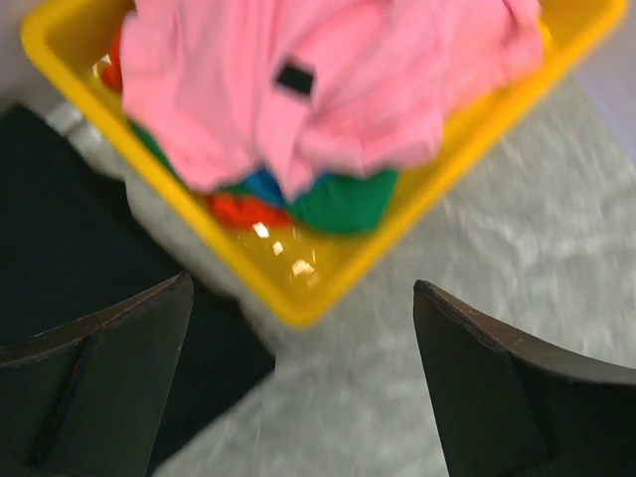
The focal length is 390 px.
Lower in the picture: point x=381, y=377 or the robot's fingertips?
point x=381, y=377
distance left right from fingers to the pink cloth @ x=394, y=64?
right by 4.8 cm
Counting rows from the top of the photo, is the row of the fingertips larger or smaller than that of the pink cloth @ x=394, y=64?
larger
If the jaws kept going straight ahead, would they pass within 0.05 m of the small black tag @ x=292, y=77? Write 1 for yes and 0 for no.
1
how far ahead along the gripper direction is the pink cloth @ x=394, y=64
around 13.5 cm
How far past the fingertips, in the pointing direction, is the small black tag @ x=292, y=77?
around 10.3 cm
